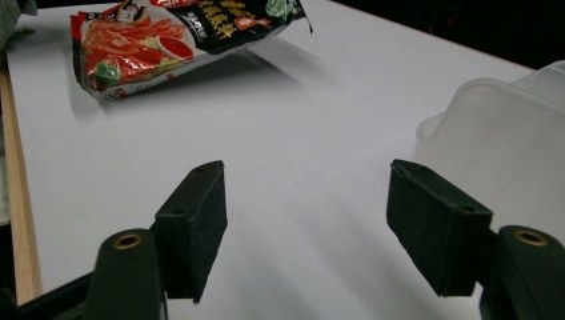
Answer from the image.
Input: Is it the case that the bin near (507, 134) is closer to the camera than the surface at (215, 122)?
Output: yes
